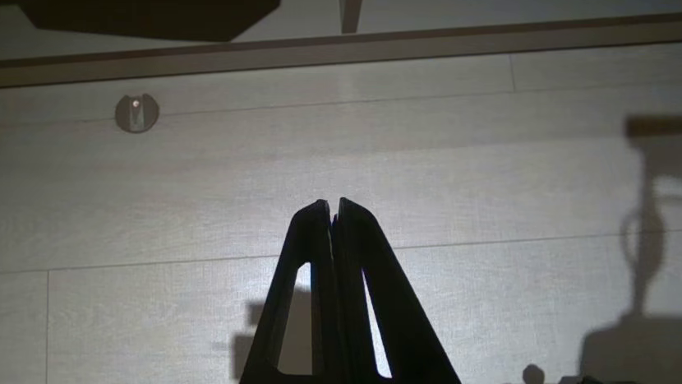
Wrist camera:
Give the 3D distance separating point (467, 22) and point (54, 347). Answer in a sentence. The Euclidean distance from point (467, 22) to point (54, 347) measures 63.1 centimetres.
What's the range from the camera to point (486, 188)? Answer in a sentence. The camera is separated from point (486, 188) by 69.7 centimetres.
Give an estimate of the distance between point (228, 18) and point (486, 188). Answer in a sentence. A string stretched from point (228, 18) to point (486, 188) would measure 37.9 centimetres.
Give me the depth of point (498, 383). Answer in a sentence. In this image, the depth of point (498, 383) is roughly 64.1 centimetres.
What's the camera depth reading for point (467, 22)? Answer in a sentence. Point (467, 22) has a depth from the camera of 66.8 centimetres.
